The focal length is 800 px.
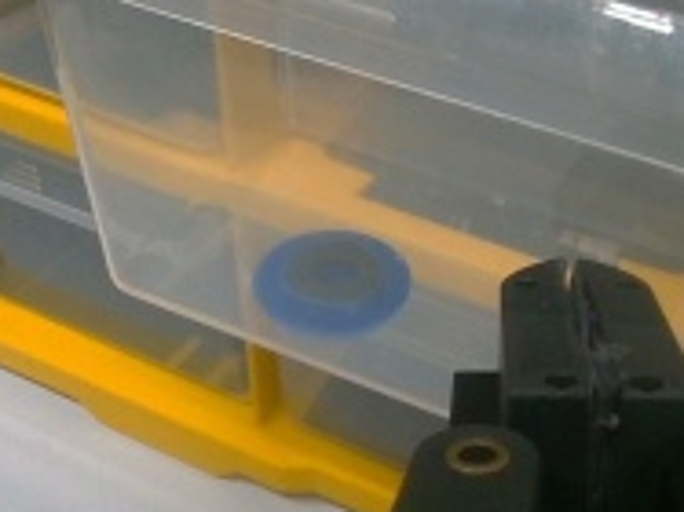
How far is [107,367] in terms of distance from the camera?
0.28 metres

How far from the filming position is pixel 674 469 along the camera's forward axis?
0.235 feet

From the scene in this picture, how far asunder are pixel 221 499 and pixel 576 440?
0.672 feet

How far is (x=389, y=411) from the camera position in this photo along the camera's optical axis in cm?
22.6

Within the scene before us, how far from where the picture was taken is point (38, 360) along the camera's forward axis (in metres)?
0.28

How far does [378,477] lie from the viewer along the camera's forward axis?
23.9 centimetres

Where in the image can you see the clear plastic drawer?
(448, 126)

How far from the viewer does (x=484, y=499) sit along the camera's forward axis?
0.07 meters

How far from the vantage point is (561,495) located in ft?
0.26

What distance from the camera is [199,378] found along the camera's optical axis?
0.870ft

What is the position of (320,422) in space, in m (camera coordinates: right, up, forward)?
(-0.006, -0.051, 0.246)

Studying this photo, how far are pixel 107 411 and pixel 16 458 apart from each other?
32mm

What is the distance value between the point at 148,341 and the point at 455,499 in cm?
21.3

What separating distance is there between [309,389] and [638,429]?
16.9 cm

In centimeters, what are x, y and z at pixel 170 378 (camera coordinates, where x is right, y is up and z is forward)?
(-5.4, -4.0, 26.9)
